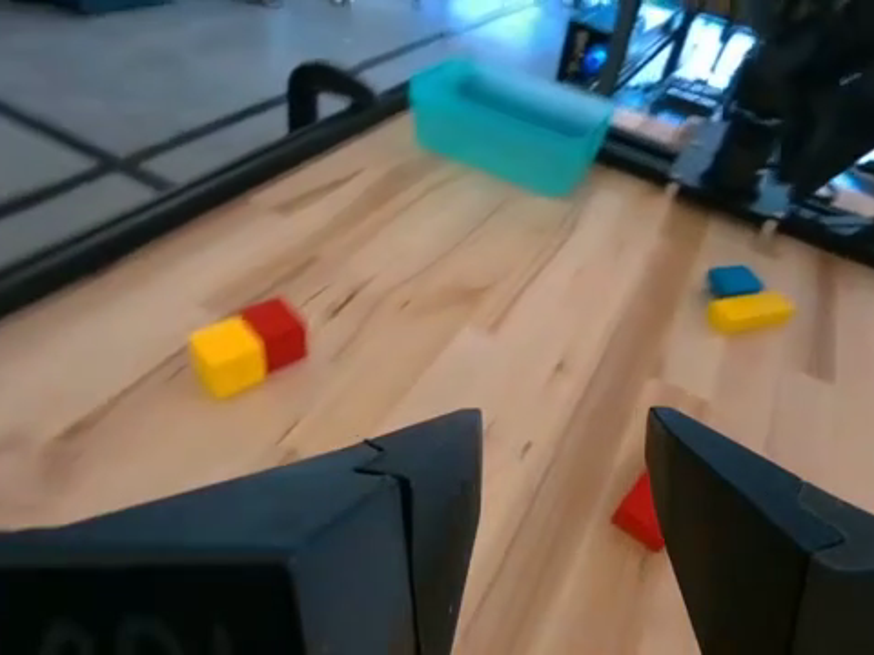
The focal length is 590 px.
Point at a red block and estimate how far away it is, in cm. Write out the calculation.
Position in the image: (275, 321)
Opposite edges: (263, 302), (292, 361)
Span in the image = √((292 - 263)² + (361 - 302)²) = 66 px
True span ≈ 3.9 cm
Distance = focal length · true span / span in the image = 590 · 3.9 / 66 = 34.9 cm
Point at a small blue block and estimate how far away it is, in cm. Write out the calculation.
Position in the image: (732, 281)
Opposite edges: (708, 283), (755, 278)
Span in the image = √((755 - 708)² + (283 - 278)²) = 47 px
True span ≈ 4.2 cm
Distance = focal length · true span / span in the image = 590 · 4.2 / 47 = 52.7 cm
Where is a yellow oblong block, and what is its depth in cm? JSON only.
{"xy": [762, 310], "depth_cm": 48.3}
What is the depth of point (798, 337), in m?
0.490
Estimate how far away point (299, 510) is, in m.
0.056
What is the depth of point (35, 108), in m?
2.123
